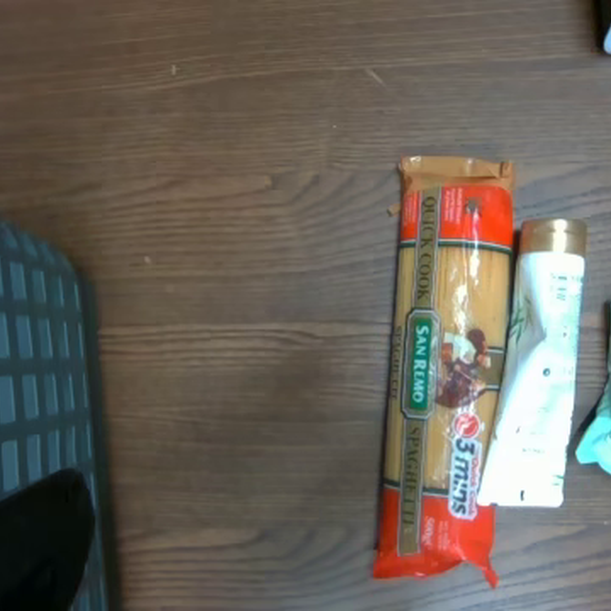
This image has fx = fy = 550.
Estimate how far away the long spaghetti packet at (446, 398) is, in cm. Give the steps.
Physical size ≈ 30.6 cm
Edge pixels: (435, 572), (463, 159)
Apparent size = √((463 - 435)² + (572 - 159)²) = 414 px
Distance from the camera = focal length × physical size / apparent size = 550 × 30.6 / 414 = 40.7 cm
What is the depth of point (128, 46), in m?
0.476
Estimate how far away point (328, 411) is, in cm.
44.0
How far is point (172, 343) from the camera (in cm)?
45.2
